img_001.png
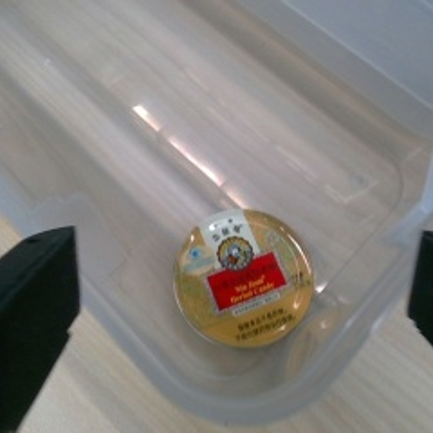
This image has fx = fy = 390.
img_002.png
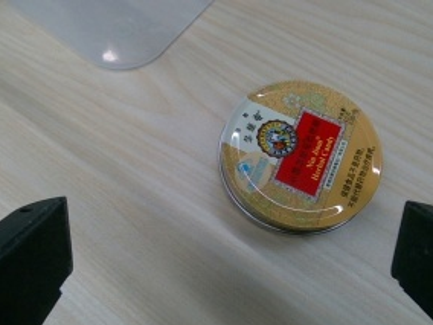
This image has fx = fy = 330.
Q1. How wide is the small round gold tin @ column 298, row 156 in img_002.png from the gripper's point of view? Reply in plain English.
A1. In reality, the small round gold tin @ column 298, row 156 in img_002.png is 70 mm wide.

